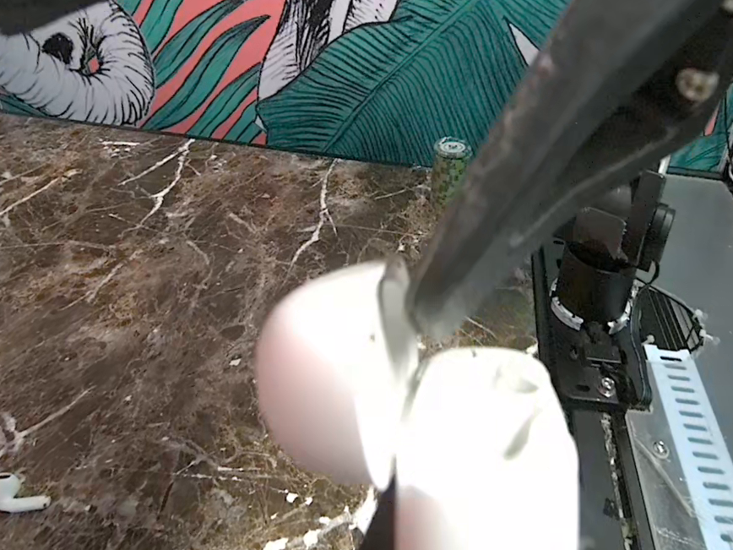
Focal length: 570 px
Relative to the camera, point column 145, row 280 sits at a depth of 53 cm.
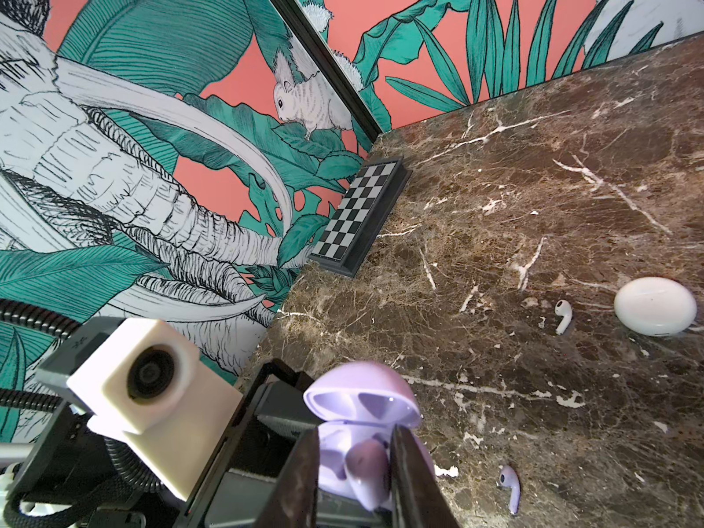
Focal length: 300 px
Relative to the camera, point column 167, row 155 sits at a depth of 56 cm.
